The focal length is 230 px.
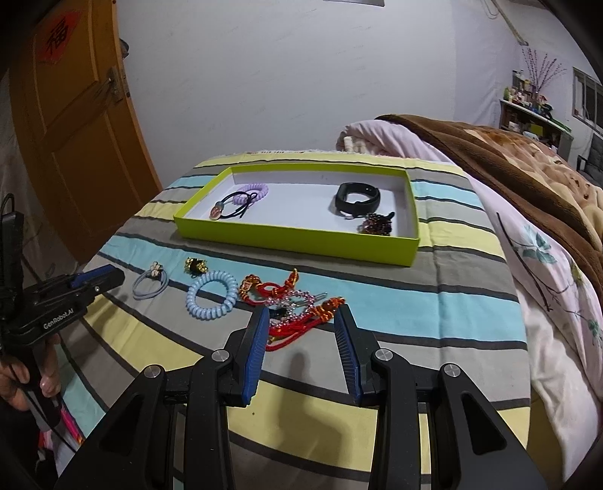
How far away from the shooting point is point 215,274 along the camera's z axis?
8.73 inches

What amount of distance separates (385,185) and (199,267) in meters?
0.26

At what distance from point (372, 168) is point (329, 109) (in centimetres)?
113.3

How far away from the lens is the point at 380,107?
3.905 ft

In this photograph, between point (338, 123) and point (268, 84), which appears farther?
point (338, 123)

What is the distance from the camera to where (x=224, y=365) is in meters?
0.07

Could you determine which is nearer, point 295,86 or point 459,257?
point 459,257

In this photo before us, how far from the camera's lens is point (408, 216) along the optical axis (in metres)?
0.24

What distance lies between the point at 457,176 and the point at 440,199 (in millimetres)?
111

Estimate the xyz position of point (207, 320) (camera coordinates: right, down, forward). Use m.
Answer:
(-0.081, 0.060, 0.187)

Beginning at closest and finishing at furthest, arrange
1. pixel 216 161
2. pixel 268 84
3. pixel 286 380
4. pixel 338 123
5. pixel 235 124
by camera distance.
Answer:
pixel 286 380 → pixel 216 161 → pixel 268 84 → pixel 235 124 → pixel 338 123

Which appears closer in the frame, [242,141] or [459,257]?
[459,257]

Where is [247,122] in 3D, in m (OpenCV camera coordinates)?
(-0.296, -0.737, 1.140)

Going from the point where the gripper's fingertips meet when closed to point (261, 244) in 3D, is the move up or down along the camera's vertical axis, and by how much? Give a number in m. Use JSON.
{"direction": "up", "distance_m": 0.045}

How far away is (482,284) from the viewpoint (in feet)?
0.55

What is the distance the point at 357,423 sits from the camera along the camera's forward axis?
11.6 cm

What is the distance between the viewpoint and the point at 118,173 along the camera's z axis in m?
0.83

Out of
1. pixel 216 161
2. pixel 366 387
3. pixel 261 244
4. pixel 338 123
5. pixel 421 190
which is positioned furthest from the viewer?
pixel 338 123

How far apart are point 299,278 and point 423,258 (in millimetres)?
124

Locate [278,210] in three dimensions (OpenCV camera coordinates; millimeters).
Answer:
(-28, -55, 294)

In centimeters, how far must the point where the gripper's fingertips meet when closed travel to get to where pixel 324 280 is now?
8.0

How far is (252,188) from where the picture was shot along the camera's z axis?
0.35 meters

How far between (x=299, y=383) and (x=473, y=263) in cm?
19.8

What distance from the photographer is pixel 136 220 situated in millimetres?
346

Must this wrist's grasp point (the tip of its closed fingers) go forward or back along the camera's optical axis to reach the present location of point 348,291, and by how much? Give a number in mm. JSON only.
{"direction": "forward", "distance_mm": 64}

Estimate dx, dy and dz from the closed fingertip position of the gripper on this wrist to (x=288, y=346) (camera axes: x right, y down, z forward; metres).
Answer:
(-0.010, 0.033, 0.035)

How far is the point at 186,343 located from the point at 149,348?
4.3 cm
